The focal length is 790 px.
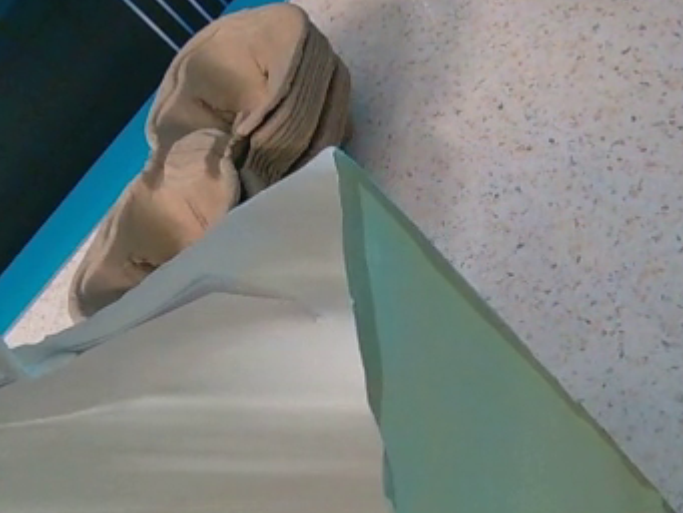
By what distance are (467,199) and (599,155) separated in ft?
0.249

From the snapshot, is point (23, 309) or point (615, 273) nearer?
point (615, 273)

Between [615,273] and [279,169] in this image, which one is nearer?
[615,273]

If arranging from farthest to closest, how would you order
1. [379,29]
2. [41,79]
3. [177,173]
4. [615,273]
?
[41,79] → [379,29] → [177,173] → [615,273]

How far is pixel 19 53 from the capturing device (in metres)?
0.605

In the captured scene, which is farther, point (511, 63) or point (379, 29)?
point (379, 29)

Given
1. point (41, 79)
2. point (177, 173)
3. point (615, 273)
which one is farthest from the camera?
point (41, 79)

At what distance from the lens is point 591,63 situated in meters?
0.441

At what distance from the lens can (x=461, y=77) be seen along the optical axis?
48.9 cm

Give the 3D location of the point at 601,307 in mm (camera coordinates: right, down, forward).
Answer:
(126, 25, 370)

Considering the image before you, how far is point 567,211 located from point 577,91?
0.256 feet

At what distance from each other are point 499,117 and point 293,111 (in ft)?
0.398

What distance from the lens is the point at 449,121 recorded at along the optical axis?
18.79 inches

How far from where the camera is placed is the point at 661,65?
417 millimetres

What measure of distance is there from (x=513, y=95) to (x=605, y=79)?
54mm

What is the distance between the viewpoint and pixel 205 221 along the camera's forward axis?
43.4cm

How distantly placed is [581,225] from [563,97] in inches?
3.40

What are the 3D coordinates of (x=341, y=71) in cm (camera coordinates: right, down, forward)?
(0.1, -10.6, 46.2)

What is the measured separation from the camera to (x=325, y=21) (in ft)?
1.918

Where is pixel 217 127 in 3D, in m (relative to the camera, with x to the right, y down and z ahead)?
(-0.074, -0.077, 0.485)

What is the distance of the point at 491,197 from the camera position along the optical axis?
43.5cm

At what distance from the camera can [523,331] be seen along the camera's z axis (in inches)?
15.26

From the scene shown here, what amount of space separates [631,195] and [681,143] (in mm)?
37
